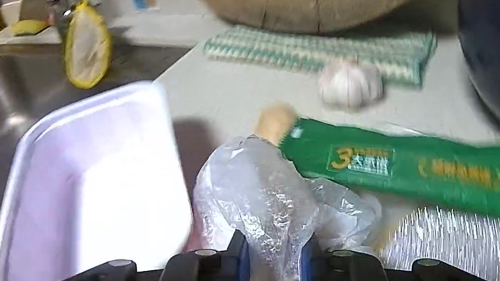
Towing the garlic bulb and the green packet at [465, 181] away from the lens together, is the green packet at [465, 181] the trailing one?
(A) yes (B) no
(A) yes
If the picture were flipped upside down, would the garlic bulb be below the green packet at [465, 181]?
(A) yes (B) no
(A) yes
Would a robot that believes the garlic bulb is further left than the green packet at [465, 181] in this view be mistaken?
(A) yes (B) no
(B) no
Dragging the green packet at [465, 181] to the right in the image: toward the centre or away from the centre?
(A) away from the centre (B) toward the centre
(A) away from the centre
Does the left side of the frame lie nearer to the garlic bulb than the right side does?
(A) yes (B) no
(B) no
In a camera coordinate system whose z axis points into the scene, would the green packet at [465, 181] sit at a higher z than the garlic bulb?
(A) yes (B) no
(B) no
